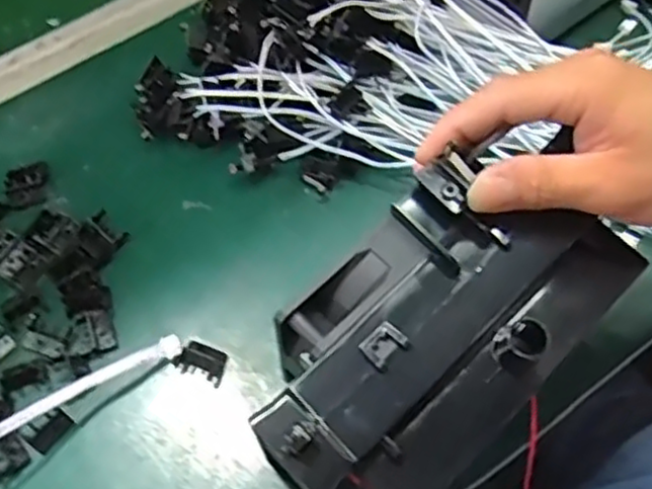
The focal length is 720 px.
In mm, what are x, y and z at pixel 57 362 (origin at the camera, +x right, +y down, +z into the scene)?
(-156, 69, 418)

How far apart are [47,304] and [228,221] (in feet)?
0.399

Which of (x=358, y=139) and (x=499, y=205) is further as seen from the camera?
(x=358, y=139)

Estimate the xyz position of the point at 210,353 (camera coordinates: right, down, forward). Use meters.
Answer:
(-0.068, 0.064, 0.420)

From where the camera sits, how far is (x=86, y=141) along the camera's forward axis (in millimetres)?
501

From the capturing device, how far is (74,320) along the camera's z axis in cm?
43.1

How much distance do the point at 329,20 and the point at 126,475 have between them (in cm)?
30.3

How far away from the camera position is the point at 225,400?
16.22 inches

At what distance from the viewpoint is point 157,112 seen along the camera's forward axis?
1.605 ft

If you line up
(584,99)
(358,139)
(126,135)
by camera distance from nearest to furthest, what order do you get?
1. (584,99)
2. (358,139)
3. (126,135)

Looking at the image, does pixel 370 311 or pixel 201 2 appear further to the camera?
pixel 201 2

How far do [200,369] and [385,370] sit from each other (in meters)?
0.171

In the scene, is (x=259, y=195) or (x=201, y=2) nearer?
(x=259, y=195)

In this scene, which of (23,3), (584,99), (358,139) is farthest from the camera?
(23,3)

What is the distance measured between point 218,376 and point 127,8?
30.9 cm

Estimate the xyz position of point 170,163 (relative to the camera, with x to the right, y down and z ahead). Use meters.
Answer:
(-0.105, -0.055, 0.486)

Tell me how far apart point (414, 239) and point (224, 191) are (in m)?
0.205

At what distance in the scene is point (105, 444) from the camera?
1.322 feet

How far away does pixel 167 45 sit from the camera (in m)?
0.522

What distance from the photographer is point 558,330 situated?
11.74 inches

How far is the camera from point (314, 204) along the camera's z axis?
18.38 inches

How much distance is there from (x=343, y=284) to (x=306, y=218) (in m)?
0.169

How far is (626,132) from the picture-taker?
0.901 feet
